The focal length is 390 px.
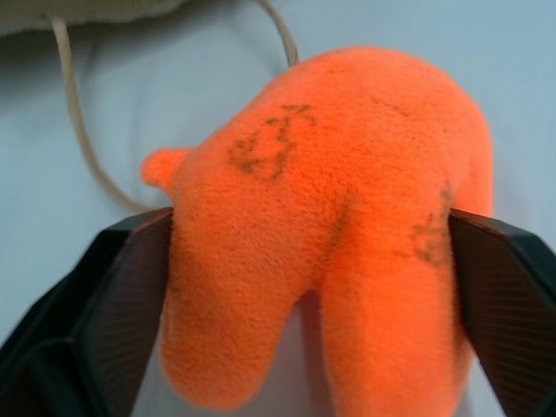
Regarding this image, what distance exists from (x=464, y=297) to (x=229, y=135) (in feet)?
0.207

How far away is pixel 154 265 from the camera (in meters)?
0.081

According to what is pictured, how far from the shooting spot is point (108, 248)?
6.9 cm

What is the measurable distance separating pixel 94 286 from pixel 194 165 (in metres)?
0.039

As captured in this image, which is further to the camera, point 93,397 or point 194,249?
point 194,249

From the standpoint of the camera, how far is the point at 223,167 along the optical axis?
0.286ft

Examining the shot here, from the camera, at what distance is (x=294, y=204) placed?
82 mm

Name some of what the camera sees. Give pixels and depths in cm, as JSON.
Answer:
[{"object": "bright orange lumpy plush toy", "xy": [327, 247], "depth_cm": 8.2}]

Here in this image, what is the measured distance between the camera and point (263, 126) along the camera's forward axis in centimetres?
8.9

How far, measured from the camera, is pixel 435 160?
0.278 feet

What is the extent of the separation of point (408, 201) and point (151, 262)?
0.054 metres

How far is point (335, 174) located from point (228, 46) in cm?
11.2

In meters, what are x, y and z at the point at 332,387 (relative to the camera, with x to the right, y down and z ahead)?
(0.011, 0.037, 0.081)

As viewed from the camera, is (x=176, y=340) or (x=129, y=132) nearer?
(x=176, y=340)

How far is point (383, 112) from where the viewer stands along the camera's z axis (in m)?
0.087

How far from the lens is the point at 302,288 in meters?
0.085

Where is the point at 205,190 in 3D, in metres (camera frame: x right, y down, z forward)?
(-0.016, -0.004, 0.086)
